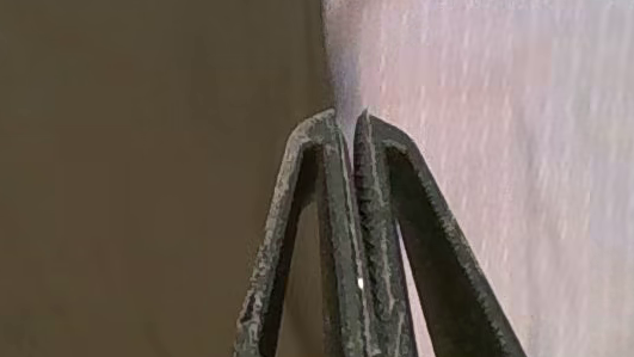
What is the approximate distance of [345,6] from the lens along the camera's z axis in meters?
0.252

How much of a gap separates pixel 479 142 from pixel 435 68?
29 millimetres

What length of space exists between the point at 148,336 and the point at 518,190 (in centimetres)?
16.9

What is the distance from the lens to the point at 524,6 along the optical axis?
0.237 meters

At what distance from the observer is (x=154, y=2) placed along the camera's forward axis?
0.854 feet

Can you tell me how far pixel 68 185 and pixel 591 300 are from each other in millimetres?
200

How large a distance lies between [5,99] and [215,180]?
0.295 ft

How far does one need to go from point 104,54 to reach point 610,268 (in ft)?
0.625

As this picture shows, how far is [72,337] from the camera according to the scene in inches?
13.62

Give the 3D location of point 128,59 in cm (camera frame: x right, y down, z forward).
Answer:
(-6.8, -4.3, 27.3)

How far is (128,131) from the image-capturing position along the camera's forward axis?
0.938 feet

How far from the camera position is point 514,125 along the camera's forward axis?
25.3cm

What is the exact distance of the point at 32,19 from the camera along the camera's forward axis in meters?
0.276

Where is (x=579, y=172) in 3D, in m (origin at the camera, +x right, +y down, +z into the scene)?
(0.085, -0.002, 0.252)

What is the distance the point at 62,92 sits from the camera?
28.6 cm

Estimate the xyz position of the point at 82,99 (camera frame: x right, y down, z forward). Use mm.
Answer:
(-88, -30, 285)

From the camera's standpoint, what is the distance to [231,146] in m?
0.277

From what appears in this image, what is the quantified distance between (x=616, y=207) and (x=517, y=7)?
0.073m
